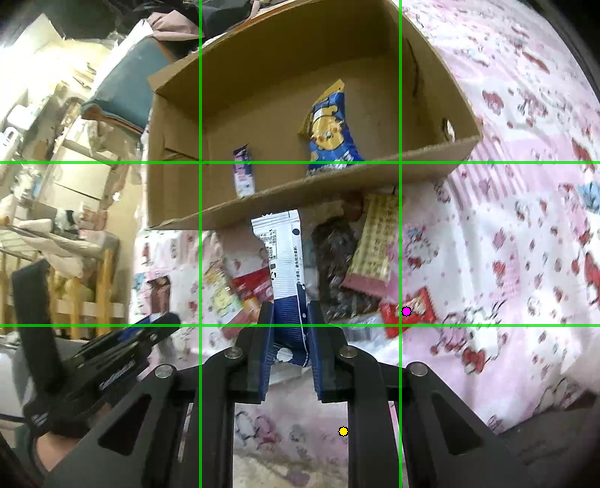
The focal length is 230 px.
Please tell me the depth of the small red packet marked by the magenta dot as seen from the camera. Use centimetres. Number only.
15.6
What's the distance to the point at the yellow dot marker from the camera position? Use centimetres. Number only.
15.2
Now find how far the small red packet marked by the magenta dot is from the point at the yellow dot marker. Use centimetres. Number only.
12.0
